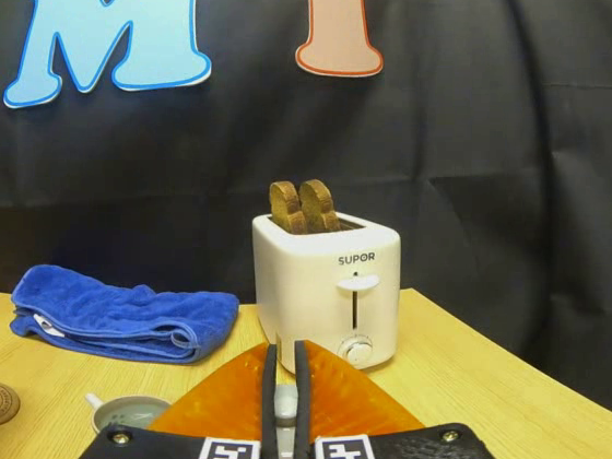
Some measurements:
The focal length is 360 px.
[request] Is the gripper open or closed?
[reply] Slightly open
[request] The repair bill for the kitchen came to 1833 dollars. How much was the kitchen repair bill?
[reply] 1833 dollars
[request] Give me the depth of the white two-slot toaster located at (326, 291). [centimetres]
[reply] About 30.6 centimetres from the camera.
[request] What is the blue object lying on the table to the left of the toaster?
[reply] It is a folded blue towel.
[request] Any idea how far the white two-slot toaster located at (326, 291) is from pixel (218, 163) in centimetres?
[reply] Just about 28.7 centimetres.
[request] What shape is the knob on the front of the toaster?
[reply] Round
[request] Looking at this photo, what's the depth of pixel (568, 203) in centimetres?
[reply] The depth is 41.6 centimetres.
